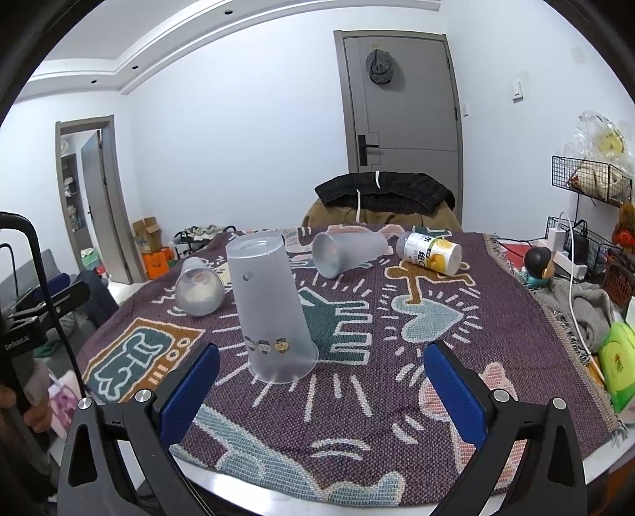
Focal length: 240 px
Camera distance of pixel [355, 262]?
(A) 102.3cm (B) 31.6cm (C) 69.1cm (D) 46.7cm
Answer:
D
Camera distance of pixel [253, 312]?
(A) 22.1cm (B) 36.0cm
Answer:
A
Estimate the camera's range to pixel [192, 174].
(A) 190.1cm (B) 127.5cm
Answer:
A
